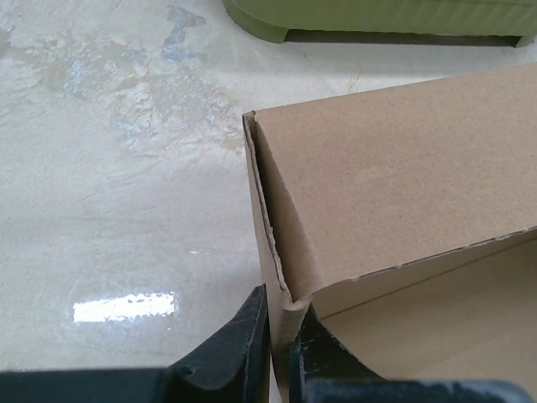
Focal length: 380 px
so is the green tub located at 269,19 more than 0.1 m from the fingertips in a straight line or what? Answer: yes
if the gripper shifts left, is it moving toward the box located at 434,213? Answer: no
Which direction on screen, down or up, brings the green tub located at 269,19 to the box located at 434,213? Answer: down
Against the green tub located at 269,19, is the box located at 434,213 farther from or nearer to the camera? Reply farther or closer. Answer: closer
